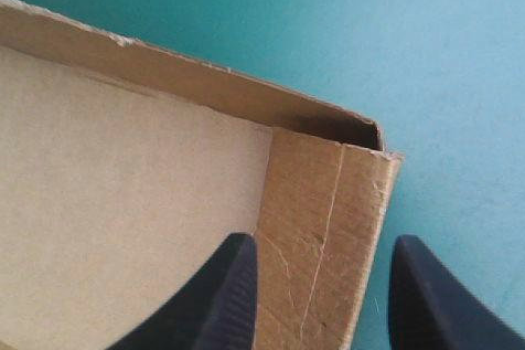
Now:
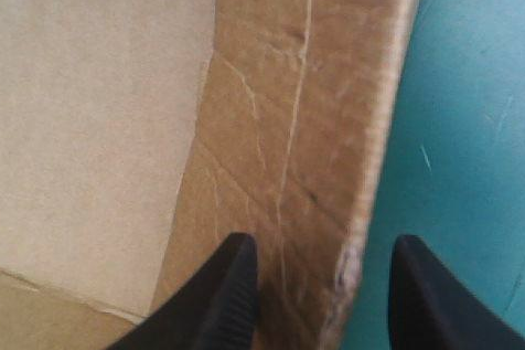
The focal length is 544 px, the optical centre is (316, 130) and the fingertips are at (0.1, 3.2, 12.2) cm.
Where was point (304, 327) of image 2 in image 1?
out of view
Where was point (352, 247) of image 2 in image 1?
[344, 349]
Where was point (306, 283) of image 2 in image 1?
out of view
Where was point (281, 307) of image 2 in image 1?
out of view
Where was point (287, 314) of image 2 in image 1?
out of view
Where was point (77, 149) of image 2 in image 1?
[137, 281]
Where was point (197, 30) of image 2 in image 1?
[235, 206]
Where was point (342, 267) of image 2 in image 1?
out of view
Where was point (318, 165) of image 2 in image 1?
[327, 308]
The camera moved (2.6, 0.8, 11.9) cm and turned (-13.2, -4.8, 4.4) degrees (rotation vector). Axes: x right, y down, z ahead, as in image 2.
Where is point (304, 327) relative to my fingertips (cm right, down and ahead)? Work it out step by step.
In image 1: out of view, so can't triangulate
Depth ~ 11.3 cm
Right of the camera = (x - centre x) * depth / focal length = (304 - 316) * 11.3 / 544 = -0.2 cm
Down from the camera = (y - centre y) * depth / focal length = (327 - 130) * 11.3 / 544 = 4.1 cm
Offset = (right, down, depth) - fingertips = (-0.2, 4.1, 11.3) - (0.1, 3.2, 12.2) = (-0.3, 0.9, -0.9) cm
Would the fingertips close on that exact spot? yes
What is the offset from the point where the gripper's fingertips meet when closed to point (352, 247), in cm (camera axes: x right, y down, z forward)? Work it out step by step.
In image 1: (344, 349)
Lens distortion: too large to triangulate
Depth ~ 10.4 cm
Right of the camera = (x - centre x) * depth / focal length = (352 - 316) * 10.4 / 544 = 0.7 cm
Down from the camera = (y - centre y) * depth / focal length = (247 - 130) * 10.4 / 544 = 2.2 cm
Offset = (right, down, depth) - fingertips = (0.7, 2.2, 10.4) - (0.1, 3.2, 12.2) = (0.6, -1.0, -1.8) cm
Would the fingertips close on that exact spot? maybe
